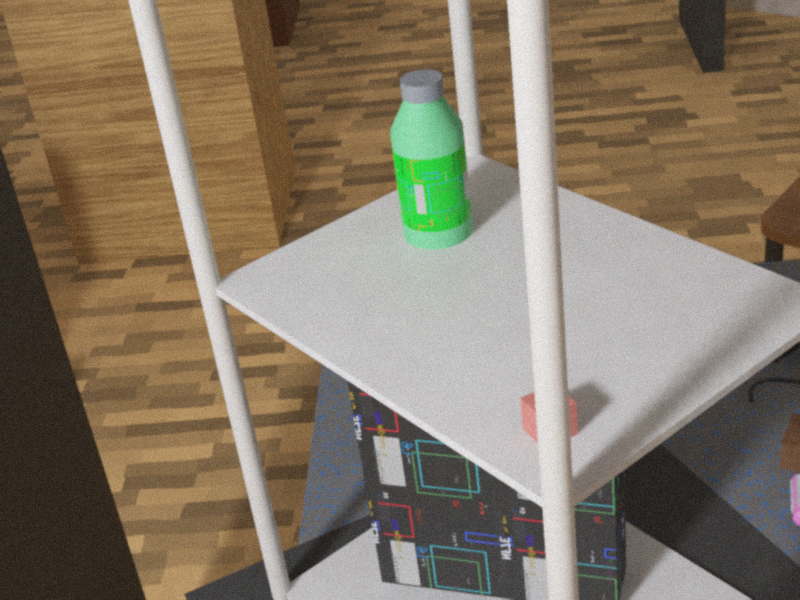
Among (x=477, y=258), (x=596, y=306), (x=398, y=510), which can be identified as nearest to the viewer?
(x=596, y=306)

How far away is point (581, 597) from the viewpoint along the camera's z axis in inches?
40.21

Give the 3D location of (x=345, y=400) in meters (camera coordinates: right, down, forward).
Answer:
(-0.058, 0.107, 1.317)

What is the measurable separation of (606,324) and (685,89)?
2.737 meters

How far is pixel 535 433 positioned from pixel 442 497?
11.72 inches

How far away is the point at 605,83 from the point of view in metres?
3.498

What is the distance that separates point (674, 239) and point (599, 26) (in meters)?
3.107

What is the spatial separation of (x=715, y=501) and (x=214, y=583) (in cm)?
46.1

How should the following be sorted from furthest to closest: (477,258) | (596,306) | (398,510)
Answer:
(398,510), (477,258), (596,306)

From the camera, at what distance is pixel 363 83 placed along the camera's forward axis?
145.57 inches

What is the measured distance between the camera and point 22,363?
1.413 meters

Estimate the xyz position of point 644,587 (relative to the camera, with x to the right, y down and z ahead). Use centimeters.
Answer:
(20.6, 24.2, 104.1)

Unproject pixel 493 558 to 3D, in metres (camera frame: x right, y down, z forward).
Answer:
(0.078, 0.214, 1.025)

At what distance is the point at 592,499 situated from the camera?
958 millimetres

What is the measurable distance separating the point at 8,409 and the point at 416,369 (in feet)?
2.373

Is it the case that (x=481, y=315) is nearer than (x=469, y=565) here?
Yes

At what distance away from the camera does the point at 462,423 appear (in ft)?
2.443

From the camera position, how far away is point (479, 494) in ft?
3.243

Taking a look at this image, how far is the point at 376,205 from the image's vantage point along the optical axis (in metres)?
0.987

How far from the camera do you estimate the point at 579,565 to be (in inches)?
39.43

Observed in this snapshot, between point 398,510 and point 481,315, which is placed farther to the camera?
point 398,510

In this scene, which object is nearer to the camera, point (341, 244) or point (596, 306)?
point (596, 306)

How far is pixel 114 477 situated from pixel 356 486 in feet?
3.926
